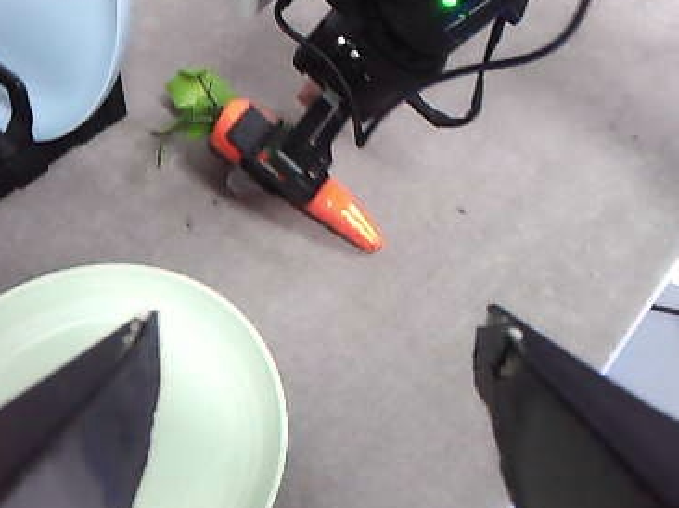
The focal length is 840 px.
In the gripper frame, what's the up/down move from the current aim to the green plate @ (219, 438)?
A. up by 22.5cm
B. down by 22.5cm
-> B
How far forward of the tool tip is the green plate, along the tool axis?
A. 26.0cm
B. 11.9cm
-> A
If the gripper were to line up with the green plate, would it shift left or right?
A. right
B. left
-> B
